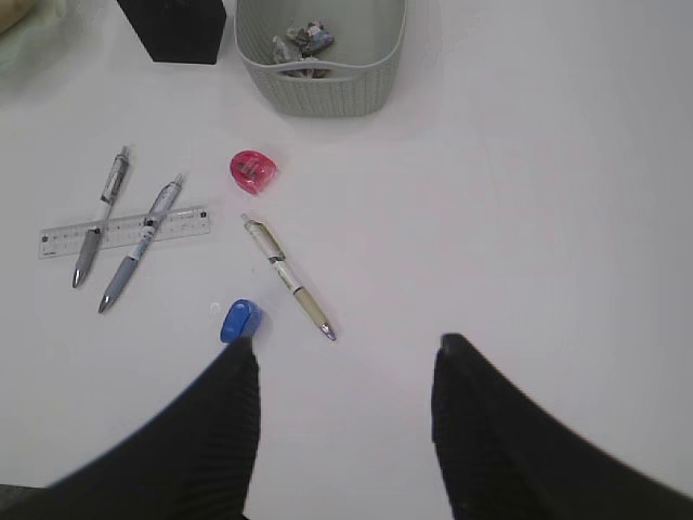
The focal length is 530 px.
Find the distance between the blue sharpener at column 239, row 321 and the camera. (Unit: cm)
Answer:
Somewhere near 43.5 cm.
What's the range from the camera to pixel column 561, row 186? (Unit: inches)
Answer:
Roughly 19.5 in.
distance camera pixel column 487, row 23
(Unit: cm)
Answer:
57.1 cm, roughly.
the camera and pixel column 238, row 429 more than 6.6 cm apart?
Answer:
Yes.
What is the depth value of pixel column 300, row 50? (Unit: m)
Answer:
That's 0.571 m.
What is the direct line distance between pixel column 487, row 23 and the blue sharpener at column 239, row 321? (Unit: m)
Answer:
roughly 0.404 m
